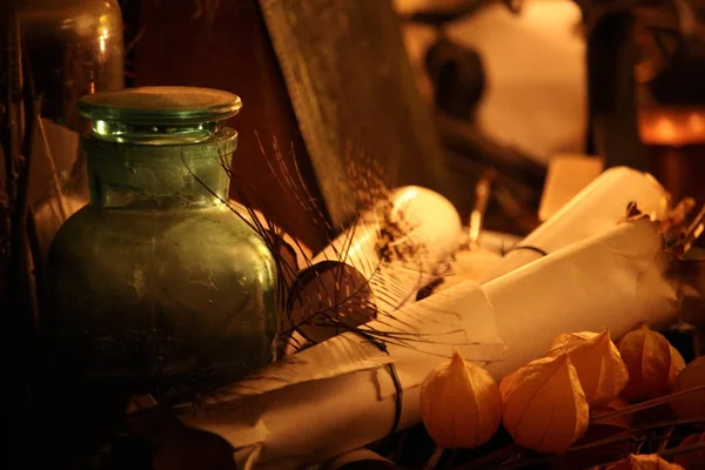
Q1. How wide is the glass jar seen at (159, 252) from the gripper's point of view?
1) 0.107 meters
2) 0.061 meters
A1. 1) 0.107 meters

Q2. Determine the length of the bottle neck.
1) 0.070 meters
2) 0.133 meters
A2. 1) 0.070 meters

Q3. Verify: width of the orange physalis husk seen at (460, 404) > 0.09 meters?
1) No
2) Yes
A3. 1) No

